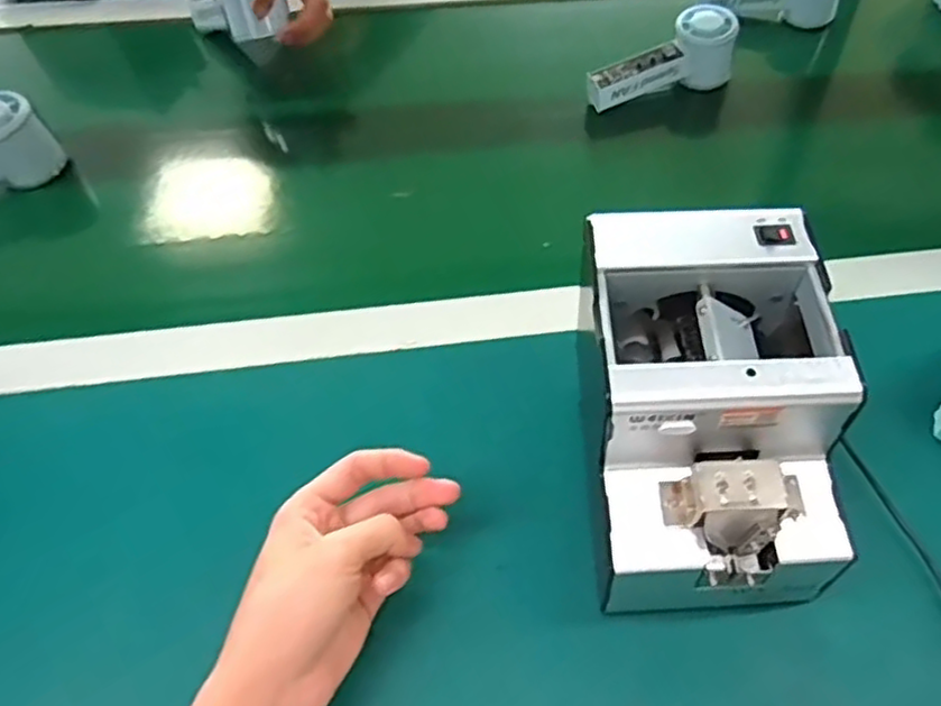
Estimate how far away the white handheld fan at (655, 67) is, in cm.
71.7
